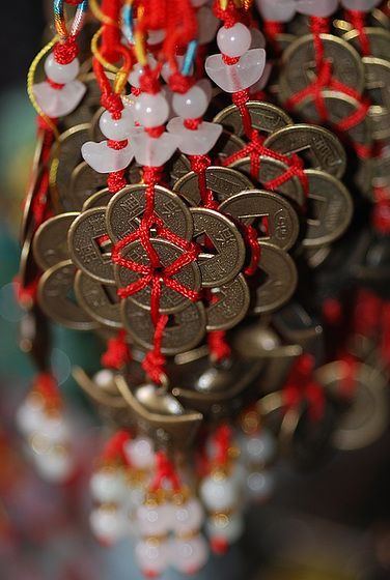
Out of the white jade bead at pixel (55, 465) and the white bead at pixel (237, 70), the one further from the camera is the white jade bead.
The straight-line distance between the white jade bead at pixel (55, 465) and the brass coin at pixel (66, 163) is 11 centimetres.
In this photo, of the spot at pixel (262, 210) and the round white bead at pixel (189, 554), the more distant one is the round white bead at pixel (189, 554).
The distance between the lens and the brass coin at pixel (66, 163) is 31 centimetres.
